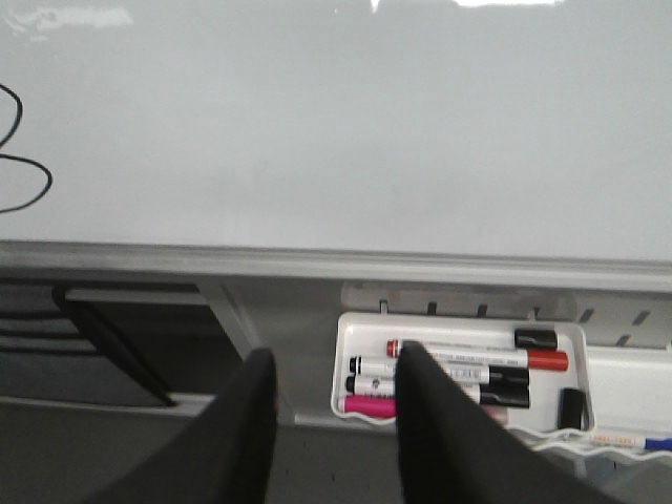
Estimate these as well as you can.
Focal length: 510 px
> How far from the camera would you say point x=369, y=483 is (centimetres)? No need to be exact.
about 103 cm
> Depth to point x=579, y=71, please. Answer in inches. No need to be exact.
about 10 in
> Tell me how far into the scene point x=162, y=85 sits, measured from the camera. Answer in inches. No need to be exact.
about 11 in
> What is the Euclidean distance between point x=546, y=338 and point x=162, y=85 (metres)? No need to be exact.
about 0.34 m
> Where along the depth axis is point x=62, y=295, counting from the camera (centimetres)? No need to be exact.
about 46 cm
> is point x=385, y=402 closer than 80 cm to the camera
yes
